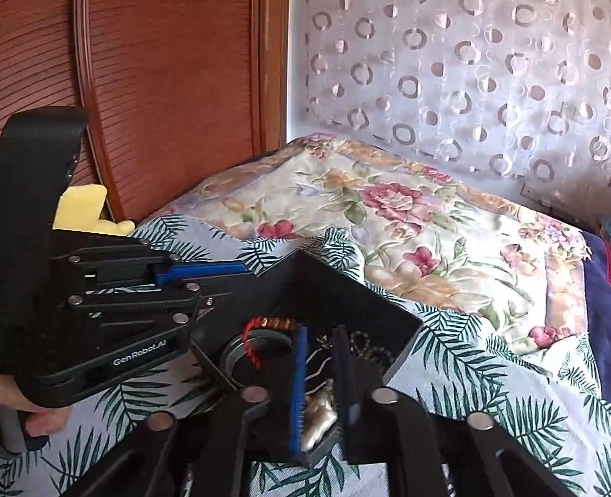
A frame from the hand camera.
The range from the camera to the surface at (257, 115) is 1.23 m.
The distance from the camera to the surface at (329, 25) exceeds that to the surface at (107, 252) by 1.51 m.
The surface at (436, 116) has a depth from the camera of 1.65 m.
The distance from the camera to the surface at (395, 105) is 1.76 m.
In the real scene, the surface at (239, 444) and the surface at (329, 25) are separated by 2.21 m, point to point.
